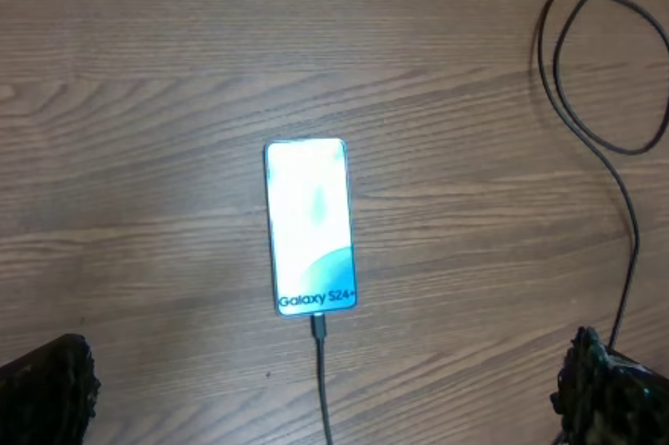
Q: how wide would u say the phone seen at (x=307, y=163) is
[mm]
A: It's about 73mm across.
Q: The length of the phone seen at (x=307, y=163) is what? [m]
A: close to 0.159m
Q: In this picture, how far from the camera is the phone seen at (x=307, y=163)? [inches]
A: I'd say 17.9in.
